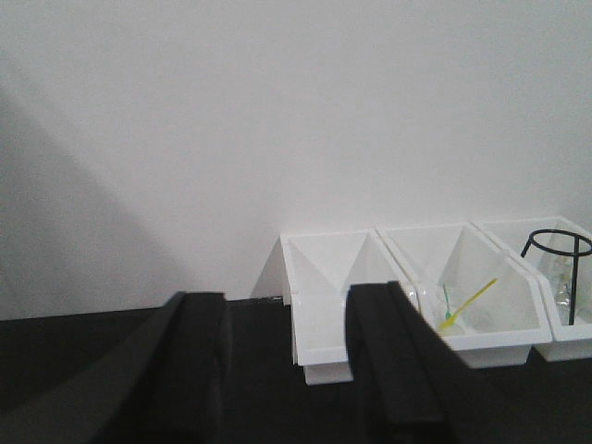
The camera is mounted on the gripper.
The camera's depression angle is 24 degrees.
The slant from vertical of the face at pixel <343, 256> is 3 degrees.
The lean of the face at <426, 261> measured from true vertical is 5 degrees.
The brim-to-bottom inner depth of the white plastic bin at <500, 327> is 10 cm.
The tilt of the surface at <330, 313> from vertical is 87 degrees.
